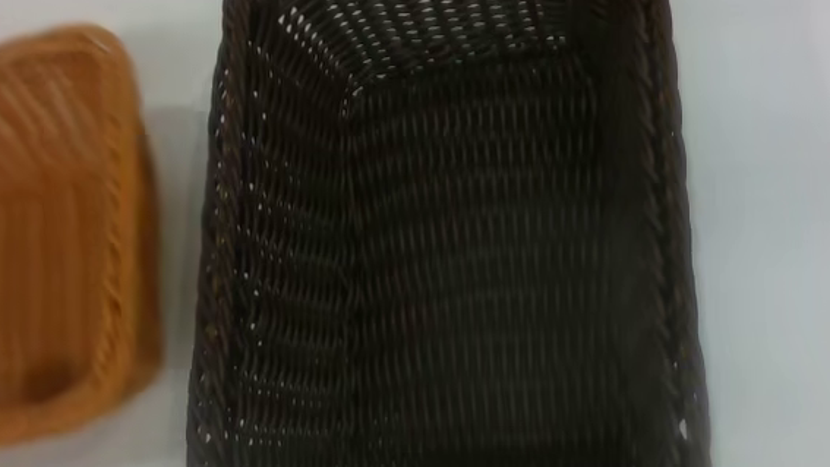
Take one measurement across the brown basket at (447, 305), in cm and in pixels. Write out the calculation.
Physical span ≈ 18.9 cm
Edges: (201, 271), (690, 271)
Span in pixels = 690 - 201 = 489 px
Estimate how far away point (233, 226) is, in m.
0.368
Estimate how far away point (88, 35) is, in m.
0.431
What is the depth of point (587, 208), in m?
0.416
